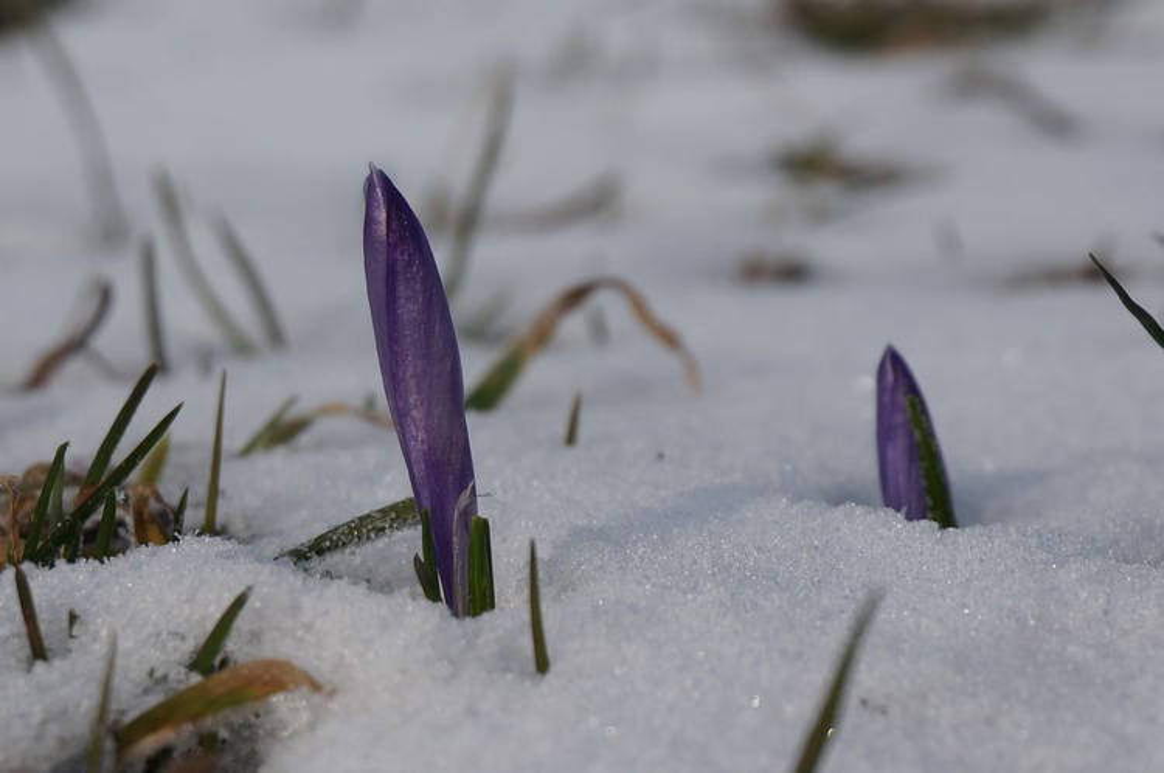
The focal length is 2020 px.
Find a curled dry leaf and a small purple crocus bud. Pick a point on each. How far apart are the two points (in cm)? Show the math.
Curled dry leaf: pixel (547, 329), depth ≈ 33.6 cm
Small purple crocus bud: pixel (422, 376), depth ≈ 24.7 cm
Gap across the image ≈ 1.6 cm
Depth gap = 33.6 − 24.7 = 8.9 cm
Straight-line distance = √(gap across the image² + depth gap²) = √(1.6² + 8.9²) = 9.0 cm
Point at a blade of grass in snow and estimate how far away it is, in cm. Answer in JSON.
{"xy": [480, 180], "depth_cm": 40.3}
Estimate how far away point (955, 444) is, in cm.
30.7
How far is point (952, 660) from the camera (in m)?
0.24
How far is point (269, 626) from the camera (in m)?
0.24
